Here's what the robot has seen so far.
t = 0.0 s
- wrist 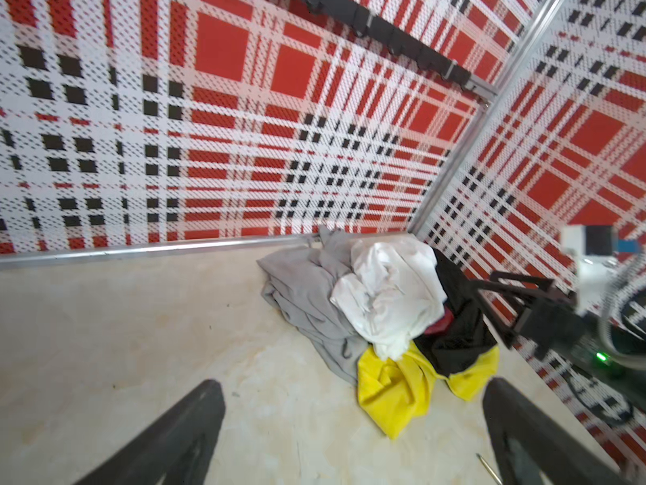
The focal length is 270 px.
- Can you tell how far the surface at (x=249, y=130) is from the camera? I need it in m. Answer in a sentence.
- Relative to the camera, the surface at (x=249, y=130) sits at a depth of 0.520 meters.
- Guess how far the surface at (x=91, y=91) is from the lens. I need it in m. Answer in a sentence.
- Looking through the camera, the surface at (x=91, y=91) is about 0.395 meters away.
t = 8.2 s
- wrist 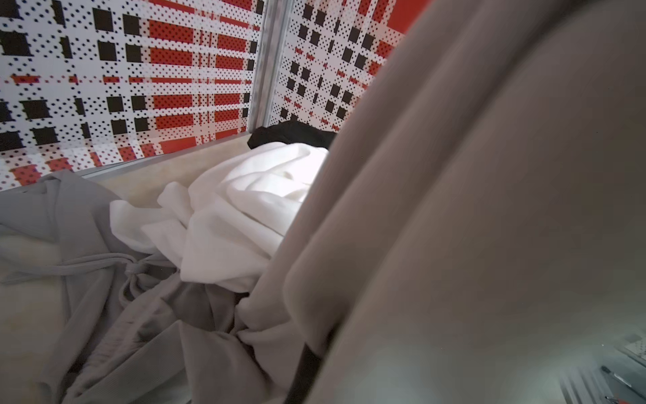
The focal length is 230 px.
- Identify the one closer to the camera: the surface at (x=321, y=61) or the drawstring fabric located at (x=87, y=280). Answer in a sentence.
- Checking the surface at (x=321, y=61) against the drawstring fabric located at (x=87, y=280), the one with less depth is the drawstring fabric located at (x=87, y=280).
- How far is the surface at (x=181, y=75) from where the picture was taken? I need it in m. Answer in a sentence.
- Seen from the camera, the surface at (x=181, y=75) lies at a depth of 0.388 meters.
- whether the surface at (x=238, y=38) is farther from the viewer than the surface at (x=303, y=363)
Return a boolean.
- True
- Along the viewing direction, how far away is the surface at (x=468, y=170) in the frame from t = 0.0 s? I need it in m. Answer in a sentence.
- In camera coordinates, the surface at (x=468, y=170) in the frame from t = 0.0 s has a depth of 0.788 meters.
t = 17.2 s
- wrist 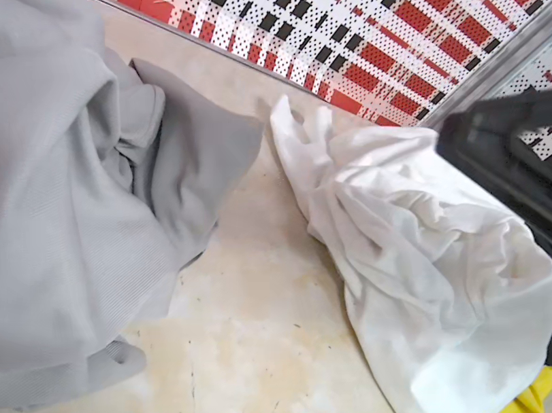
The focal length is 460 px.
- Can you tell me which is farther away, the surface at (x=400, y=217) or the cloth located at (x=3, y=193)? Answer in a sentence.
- For the surface at (x=400, y=217) versus the cloth located at (x=3, y=193), the deeper object is the surface at (x=400, y=217).
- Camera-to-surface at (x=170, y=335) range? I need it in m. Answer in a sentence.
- Looking through the camera, the surface at (x=170, y=335) is about 0.280 meters away.
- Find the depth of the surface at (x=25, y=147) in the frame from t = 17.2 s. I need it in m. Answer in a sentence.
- The z-distance from the camera to the surface at (x=25, y=147) in the frame from t = 17.2 s is 0.157 meters.
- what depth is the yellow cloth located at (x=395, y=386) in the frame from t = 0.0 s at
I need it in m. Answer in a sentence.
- The estimated depth of the yellow cloth located at (x=395, y=386) in the frame from t = 0.0 s from the camera is 0.442 meters.
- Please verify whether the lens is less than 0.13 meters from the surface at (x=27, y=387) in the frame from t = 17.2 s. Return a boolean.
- False
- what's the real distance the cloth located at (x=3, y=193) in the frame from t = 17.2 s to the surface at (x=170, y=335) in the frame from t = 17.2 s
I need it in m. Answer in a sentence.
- The cloth located at (x=3, y=193) in the frame from t = 17.2 s and the surface at (x=170, y=335) in the frame from t = 17.2 s are 0.154 meters apart.
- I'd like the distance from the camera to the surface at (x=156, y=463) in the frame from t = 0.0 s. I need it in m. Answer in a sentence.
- The depth of the surface at (x=156, y=463) in the frame from t = 0.0 s is 0.070 meters.
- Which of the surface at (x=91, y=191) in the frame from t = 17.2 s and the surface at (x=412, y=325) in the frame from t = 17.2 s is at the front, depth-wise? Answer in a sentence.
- When the surface at (x=91, y=191) in the frame from t = 17.2 s and the surface at (x=412, y=325) in the frame from t = 17.2 s are compared by distance to the camera, the closer is the surface at (x=91, y=191) in the frame from t = 17.2 s.
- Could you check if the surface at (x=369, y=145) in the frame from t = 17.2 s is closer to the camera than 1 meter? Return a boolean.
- True
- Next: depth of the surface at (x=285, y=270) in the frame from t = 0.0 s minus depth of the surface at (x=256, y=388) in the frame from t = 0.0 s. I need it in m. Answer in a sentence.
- From the camera, the surface at (x=285, y=270) in the frame from t = 0.0 s is more distant than the surface at (x=256, y=388) in the frame from t = 0.0 s by 0.140 meters.
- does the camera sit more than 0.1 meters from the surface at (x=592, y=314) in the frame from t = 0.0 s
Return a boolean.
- True
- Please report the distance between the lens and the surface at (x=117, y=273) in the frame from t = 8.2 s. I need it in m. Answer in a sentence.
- The surface at (x=117, y=273) in the frame from t = 8.2 s sits 0.220 meters from the camera.
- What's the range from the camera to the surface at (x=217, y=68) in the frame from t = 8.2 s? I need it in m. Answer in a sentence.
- The camera's distance to the surface at (x=217, y=68) in the frame from t = 8.2 s comes out to 0.437 meters.
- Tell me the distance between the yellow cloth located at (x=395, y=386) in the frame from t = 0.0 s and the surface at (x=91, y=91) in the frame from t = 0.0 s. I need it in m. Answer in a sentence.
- A straight line from the yellow cloth located at (x=395, y=386) in the frame from t = 0.0 s to the surface at (x=91, y=91) in the frame from t = 0.0 s would be 0.594 meters long.
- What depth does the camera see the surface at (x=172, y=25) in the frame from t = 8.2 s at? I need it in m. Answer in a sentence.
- Looking through the camera, the surface at (x=172, y=25) in the frame from t = 8.2 s is about 0.339 meters away.
